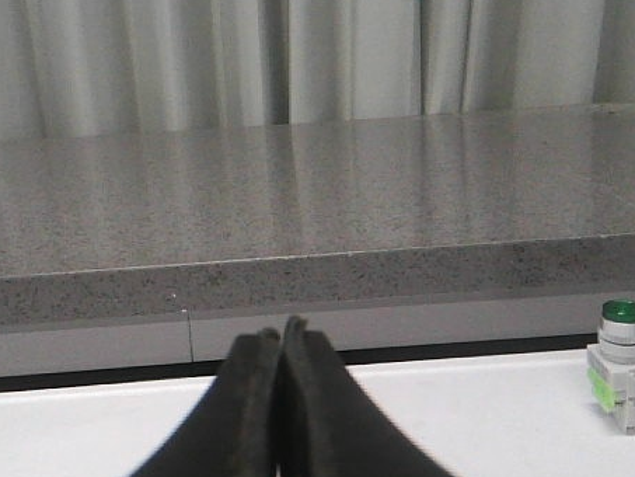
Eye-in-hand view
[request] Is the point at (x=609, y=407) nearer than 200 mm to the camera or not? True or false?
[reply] false
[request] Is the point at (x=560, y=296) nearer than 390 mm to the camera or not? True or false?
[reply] false
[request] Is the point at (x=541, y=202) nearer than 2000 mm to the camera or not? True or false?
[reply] true
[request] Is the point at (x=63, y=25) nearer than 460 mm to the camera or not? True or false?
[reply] false
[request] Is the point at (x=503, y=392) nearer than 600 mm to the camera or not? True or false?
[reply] true
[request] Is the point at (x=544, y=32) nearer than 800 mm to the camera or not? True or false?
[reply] false
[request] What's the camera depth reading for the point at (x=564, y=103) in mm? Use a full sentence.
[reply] The z-distance from the camera to the point at (x=564, y=103) is 1202 mm.
